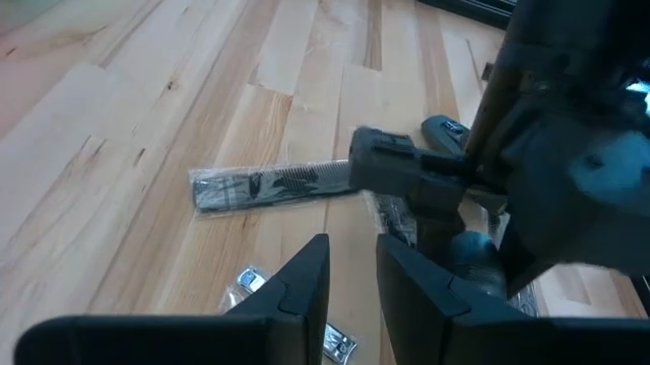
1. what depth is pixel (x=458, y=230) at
about 17.7 centimeters
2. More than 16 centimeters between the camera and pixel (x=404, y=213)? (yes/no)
yes
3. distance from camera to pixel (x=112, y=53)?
about 28.1 centimeters
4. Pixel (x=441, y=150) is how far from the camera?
about 29.5 centimeters
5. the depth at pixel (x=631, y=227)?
about 10.7 centimeters
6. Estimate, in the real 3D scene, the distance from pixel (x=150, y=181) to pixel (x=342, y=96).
about 19.1 centimeters
